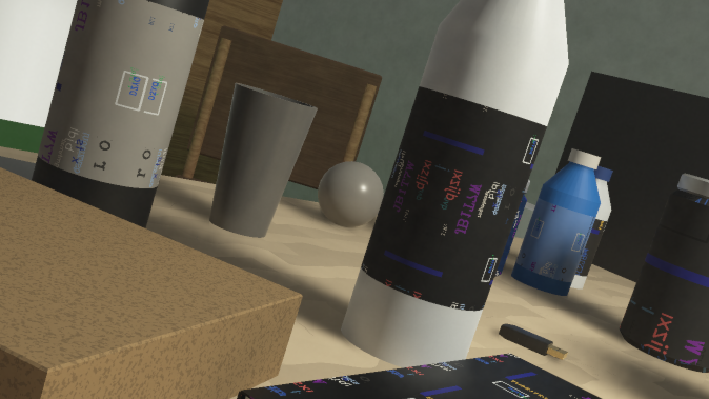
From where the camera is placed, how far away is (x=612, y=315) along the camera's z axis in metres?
0.85

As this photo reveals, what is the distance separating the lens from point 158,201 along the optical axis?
70.0cm

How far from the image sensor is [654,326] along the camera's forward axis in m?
0.71

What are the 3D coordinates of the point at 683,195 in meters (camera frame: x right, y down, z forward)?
(0.274, -0.003, 0.712)

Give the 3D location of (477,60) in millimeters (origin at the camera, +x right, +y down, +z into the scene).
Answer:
(65, -73, 450)

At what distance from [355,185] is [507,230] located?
361 millimetres

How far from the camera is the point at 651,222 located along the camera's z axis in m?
1.15

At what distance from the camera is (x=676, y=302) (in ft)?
2.29

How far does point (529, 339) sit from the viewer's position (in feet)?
1.97

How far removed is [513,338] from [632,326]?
171 millimetres

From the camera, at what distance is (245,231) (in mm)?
674

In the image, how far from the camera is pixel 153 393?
290 mm

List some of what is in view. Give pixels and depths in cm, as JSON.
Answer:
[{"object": "plug", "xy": [531, 341], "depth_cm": 60.0}, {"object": "jar", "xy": [699, 273], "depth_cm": 69.1}, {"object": "bottle", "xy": [560, 226], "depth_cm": 85.0}, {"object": "cup", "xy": [258, 158], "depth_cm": 66.0}]
